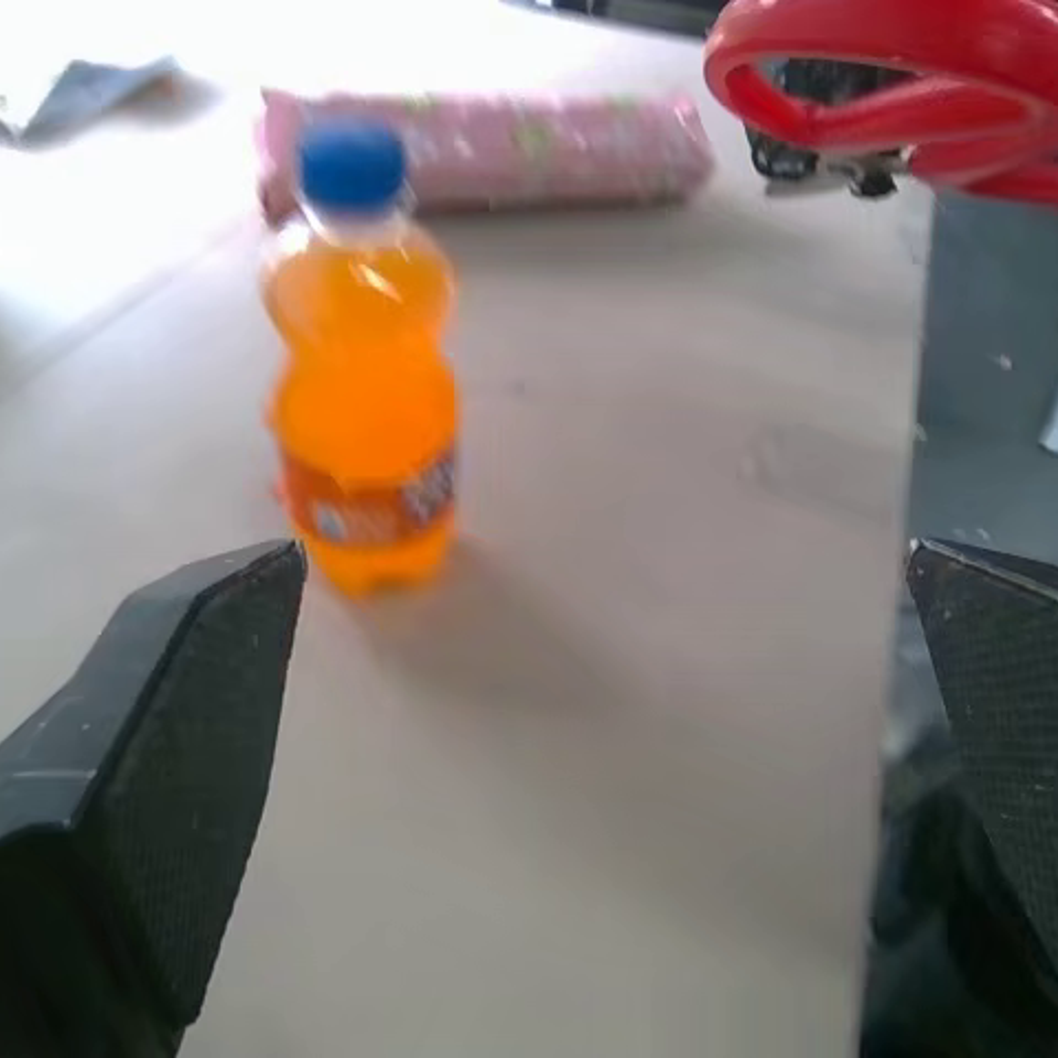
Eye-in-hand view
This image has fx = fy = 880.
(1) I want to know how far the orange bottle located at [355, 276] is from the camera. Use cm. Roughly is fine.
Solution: 23 centimetres
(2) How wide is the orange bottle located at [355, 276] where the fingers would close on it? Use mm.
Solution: 45 millimetres
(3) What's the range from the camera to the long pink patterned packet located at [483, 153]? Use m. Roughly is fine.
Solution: 0.49 metres
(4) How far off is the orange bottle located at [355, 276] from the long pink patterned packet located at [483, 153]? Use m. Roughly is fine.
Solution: 0.29 metres
